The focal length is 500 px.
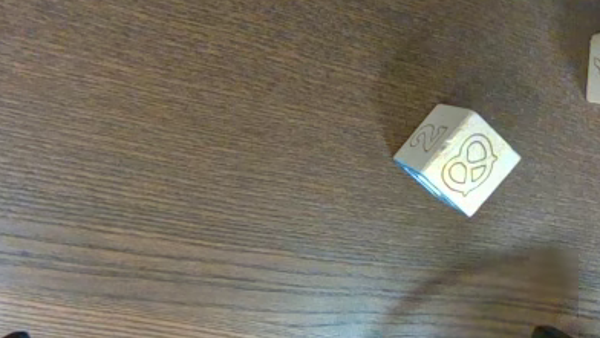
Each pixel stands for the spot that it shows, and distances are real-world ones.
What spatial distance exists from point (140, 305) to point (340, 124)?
0.380ft

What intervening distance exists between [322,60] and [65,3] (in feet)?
0.328

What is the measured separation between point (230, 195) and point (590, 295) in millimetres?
189

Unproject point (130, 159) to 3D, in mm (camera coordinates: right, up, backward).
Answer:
(-68, 4, -198)

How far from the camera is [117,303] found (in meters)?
0.209

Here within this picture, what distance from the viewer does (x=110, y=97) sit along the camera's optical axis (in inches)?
7.56

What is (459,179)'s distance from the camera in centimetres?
19.0

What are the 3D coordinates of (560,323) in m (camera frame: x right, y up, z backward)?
(0.132, -0.079, -0.252)

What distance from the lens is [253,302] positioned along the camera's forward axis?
22.0 centimetres

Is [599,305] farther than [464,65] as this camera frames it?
Yes

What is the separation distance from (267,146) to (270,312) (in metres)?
0.076

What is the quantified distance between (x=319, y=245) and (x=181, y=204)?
6.3 cm

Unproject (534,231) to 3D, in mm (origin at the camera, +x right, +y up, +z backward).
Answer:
(112, -30, -238)

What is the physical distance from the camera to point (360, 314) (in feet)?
0.756

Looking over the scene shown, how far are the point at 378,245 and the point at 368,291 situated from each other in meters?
0.023

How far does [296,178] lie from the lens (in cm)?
21.2

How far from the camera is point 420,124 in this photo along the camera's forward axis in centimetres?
21.6

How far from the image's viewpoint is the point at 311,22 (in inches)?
7.87

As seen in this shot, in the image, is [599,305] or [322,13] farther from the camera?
[599,305]

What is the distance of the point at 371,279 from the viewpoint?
22.8 cm

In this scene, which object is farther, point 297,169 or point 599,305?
point 599,305
